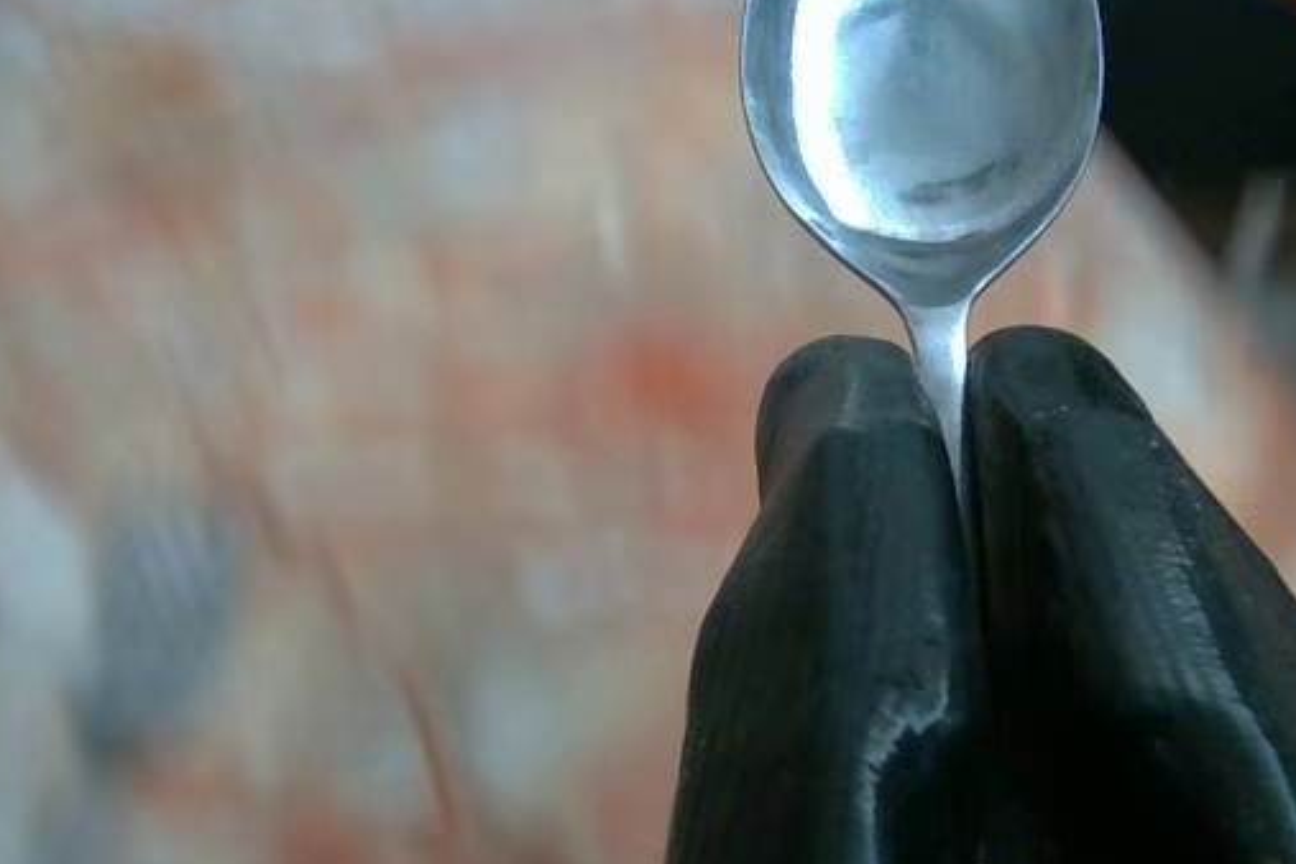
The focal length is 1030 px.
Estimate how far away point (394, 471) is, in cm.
22.9
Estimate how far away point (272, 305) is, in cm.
27.5
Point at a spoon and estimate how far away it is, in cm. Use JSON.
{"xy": [924, 39], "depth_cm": 11.7}
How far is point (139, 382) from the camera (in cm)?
25.0
